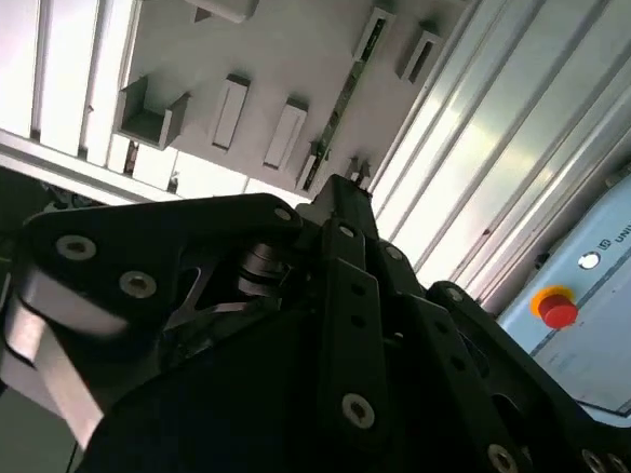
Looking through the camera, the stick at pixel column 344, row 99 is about thirty-two centimetres away.
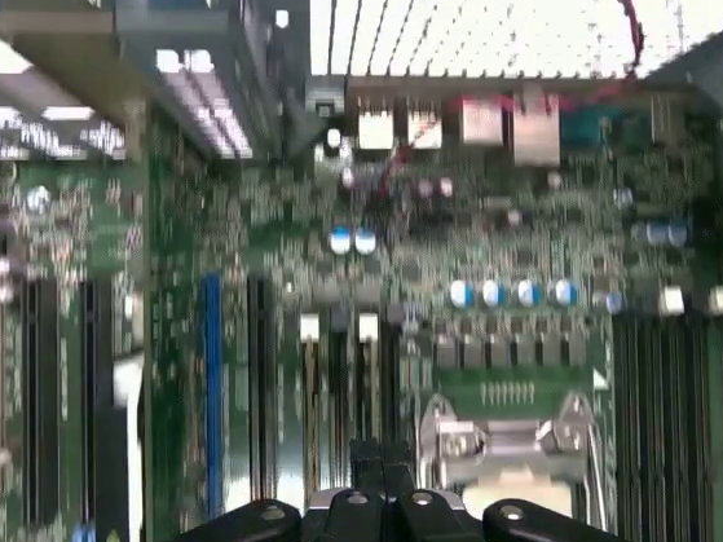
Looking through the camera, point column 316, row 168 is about twenty centimetres away.
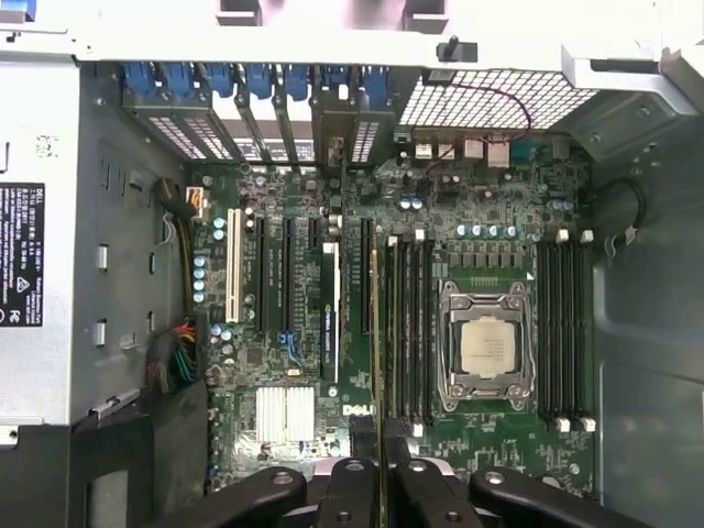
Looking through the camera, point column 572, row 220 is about thirty-six centimetres away.
